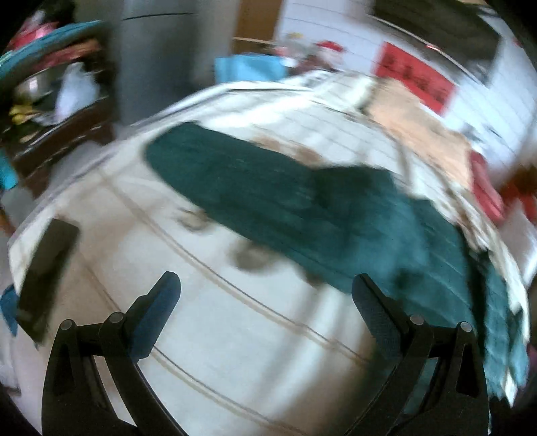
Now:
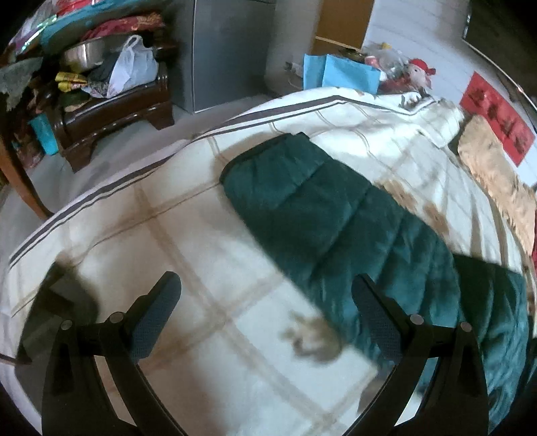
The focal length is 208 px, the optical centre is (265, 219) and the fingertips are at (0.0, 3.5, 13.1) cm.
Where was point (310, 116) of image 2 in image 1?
[204, 108]
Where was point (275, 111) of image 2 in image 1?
[179, 111]
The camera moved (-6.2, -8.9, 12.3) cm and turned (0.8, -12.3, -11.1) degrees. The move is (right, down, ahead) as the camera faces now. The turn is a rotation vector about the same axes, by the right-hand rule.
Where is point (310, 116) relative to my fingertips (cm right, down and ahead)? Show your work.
Match in image 1: (204, 108)
Lens distortion: too large to triangulate
Estimated depth ~ 27.6 cm
Right of the camera ~ 6.6 cm
Down from the camera ~ -15.3 cm
From the fingertips = (right, down, depth) - fingertips = (6.6, -15.3, 27.6) - (0.0, 3.5, 13.1) = (6.6, -18.8, 14.5) cm
Would the fingertips close on that exact spot? no
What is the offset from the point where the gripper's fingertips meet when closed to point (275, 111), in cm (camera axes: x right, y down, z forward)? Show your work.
Match in image 1: (179, 111)
Lens distortion: too large to triangulate
Estimated depth ~ 25.5 cm
Right of the camera ~ 1.4 cm
Down from the camera ~ -14.7 cm
From the fingertips = (right, down, depth) - fingertips = (1.4, -14.7, 25.5) - (0.0, 3.5, 13.1) = (1.4, -18.2, 12.4) cm
Would the fingertips close on that exact spot? no
